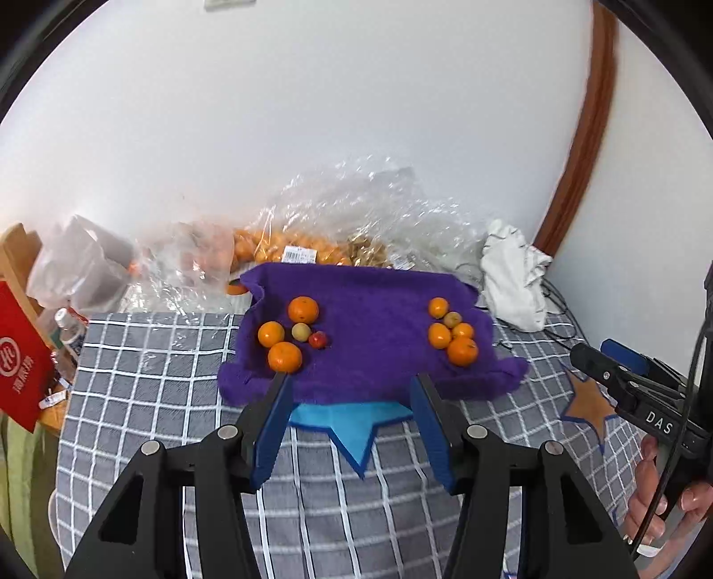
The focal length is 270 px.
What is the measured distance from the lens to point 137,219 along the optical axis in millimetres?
427

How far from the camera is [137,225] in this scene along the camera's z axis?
0.435 metres

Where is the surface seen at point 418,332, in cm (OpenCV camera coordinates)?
(9.7, 3.4, 39.1)

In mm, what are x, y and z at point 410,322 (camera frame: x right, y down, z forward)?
(87, 21, 402)

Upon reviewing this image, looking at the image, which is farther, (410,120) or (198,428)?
(410,120)

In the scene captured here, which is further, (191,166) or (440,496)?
(191,166)

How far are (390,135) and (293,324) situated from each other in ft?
1.216

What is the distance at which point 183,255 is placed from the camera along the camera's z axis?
0.353 meters

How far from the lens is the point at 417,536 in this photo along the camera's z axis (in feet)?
0.640

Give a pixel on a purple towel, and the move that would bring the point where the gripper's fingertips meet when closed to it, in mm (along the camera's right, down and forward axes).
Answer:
[374, 347], offset (31, 17, 231)

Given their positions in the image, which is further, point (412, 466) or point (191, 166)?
point (191, 166)

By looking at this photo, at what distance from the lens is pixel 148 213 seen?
1.399 ft

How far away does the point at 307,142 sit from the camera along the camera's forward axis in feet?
1.347

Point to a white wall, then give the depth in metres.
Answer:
[312, 112], 0.372 metres

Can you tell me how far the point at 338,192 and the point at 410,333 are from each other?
10.67 inches

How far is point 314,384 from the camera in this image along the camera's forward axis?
275mm

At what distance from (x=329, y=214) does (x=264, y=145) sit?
0.576ft

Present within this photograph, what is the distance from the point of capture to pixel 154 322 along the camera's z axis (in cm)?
31.9

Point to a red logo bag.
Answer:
[20, 360]

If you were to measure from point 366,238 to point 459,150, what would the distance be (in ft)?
0.883
